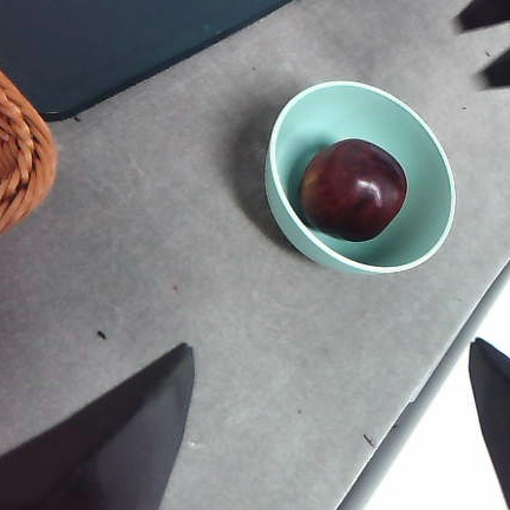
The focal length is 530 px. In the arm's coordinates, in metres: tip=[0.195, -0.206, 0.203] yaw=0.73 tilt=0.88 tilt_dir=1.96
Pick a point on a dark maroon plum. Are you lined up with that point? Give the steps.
Dark maroon plum: at (354, 182)
Spot straight below the gripper: (203, 430)
Gap right in the picture ≈ 0.060 m
Gap up in the picture ≈ 0.126 m
Picture right, in the arm's axes = (cos(yaw), sin(yaw)) = (cos(0.73), sin(0.73)) = (0.745, 0.667)
Picture up, in the arm's axes = (-sin(yaw), cos(yaw)) = (-0.667, 0.745)
Move = gap right · picture right + gap up · picture up = 0.060 · (0.745, 0.667) + 0.126 · (-0.667, 0.745) = (-0.039, 0.134) m
New position = tip + move = (0.195, -0.206) + (-0.039, 0.134) = (0.156, -0.072) m
Distance to move = √((-0.039)² + 0.134²) = 0.140 m
Lined up (within 0.02 m)? 0.140 ≥ 0.02, so no
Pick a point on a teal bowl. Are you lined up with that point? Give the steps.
Teal bowl: at (331, 113)
Spot straight below the gripper: (203, 430)
Gap right in the picture ≈ 0.056 m
Gap up in the picture ≈ 0.190 m
Picture right, in the arm's axes = (cos(yaw), sin(yaw)) = (cos(0.73), sin(0.73)) = (0.745, 0.667)
Picture up, in the arm's axes = (-sin(yaw), cos(yaw)) = (-0.667, 0.745)
Move = gap right · picture right + gap up · picture up = 0.056 · (0.745, 0.667) + 0.190 · (-0.667, 0.745) = (-0.085, 0.179) m
New position = tip + move = (0.195, -0.206) + (-0.085, 0.179) = (0.110, -0.027) m
Distance to move = √((-0.085)² + 0.179²) = 0.198 m
Lined up (within 0.02 m)? 0.198 ≥ 0.02, so no
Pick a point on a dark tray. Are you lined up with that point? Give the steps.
Dark tray: at (79, 20)
Spot straight below the gripper: (203, 430)
Gap right in the picture ≈ -0.099 m
Gap up in the picture ≈ 0.223 m
Picture right, in the arm's axes = (cos(yaw), sin(yaw)) = (cos(0.73), sin(0.73)) = (0.745, 0.667)
Picture up, in the arm's axes = (-sin(yaw), cos(yaw)) = (-0.667, 0.745)
Move = gap right · picture right + gap up · picture up = -0.099 · (0.745, 0.667) + 0.223 · (-0.667, 0.745) = (-0.222, 0.100) m
New position = tip + move = (0.195, -0.206) + (-0.222, 0.100) = (-0.027, -0.106) m
Distance to move = √((-0.222)² + 0.100²) = 0.243 m
Lined up (within 0.02 m)? 0.243 ≥ 0.02, so no
